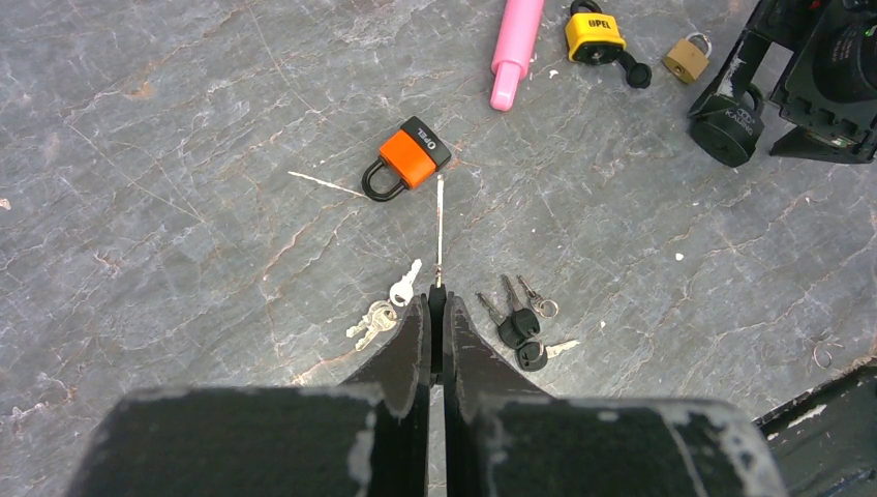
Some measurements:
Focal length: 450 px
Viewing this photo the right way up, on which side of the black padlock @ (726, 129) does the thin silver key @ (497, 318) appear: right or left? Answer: left
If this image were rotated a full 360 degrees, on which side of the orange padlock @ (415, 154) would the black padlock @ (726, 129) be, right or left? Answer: right
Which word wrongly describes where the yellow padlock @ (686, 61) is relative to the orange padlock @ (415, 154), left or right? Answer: left
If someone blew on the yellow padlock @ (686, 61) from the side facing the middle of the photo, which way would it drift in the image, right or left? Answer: right
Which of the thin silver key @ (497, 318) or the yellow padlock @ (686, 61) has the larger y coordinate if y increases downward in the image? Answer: the thin silver key
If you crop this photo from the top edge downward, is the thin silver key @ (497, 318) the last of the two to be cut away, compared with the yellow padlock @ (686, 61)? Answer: yes
